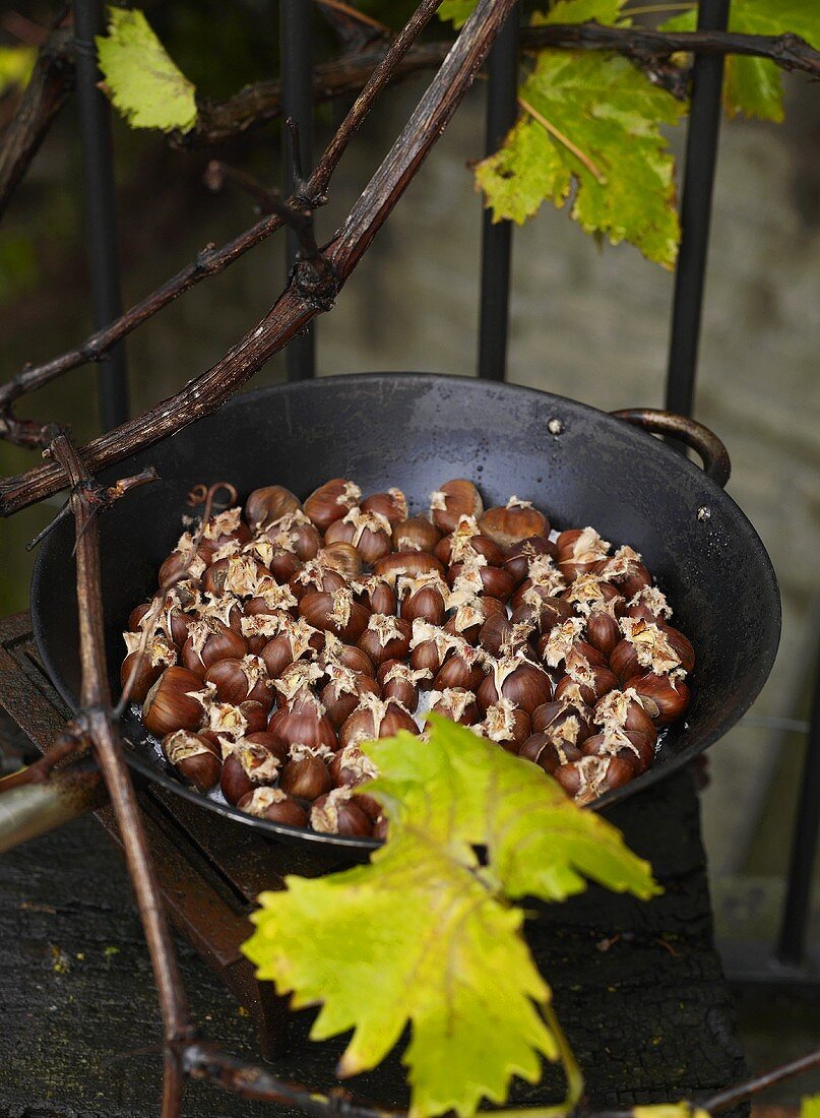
Can you estimate how far the green grape leaf located at (501, 815) is from the black frying pan located at (417, 462)?
0.331 m.
For this image, determine the depth of the green grape leaf located at (501, 815).
0.616 m.
What would the pile of chestnut measure tip to tip?
0.246 m.
